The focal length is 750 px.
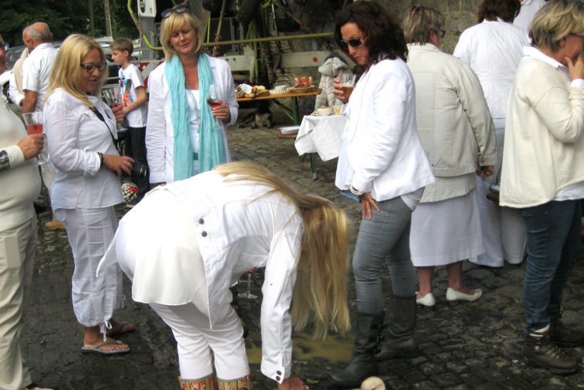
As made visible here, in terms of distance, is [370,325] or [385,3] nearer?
[370,325]

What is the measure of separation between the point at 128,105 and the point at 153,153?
3642 mm

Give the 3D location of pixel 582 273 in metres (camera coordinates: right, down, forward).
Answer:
(1.97, 0.53, 5.15)

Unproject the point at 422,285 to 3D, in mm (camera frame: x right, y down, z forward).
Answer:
(833, 578, 4818)

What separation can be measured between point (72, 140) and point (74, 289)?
0.87 m

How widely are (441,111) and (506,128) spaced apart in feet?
1.77

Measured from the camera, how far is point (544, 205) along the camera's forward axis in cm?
376

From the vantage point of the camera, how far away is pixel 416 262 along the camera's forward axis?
4703mm

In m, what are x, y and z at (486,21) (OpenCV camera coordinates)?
(1.38, -1.24, 5.42)

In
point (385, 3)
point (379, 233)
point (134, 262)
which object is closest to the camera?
point (134, 262)

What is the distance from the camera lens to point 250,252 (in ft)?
8.87

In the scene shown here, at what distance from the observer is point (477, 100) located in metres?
4.49

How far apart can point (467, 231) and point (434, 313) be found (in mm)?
559

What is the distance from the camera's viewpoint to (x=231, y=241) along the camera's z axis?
2582mm

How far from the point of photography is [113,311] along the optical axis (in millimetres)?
4293

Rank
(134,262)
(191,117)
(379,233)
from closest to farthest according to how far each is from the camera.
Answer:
(134,262) → (379,233) → (191,117)

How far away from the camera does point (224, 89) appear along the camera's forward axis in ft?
14.8

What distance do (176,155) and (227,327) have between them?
5.66ft

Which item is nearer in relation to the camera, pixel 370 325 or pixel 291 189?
pixel 291 189

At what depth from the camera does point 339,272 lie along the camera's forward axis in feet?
9.44

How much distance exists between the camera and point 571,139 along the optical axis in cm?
363

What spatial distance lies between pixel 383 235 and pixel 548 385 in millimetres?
1109

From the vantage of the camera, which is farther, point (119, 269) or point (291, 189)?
point (119, 269)
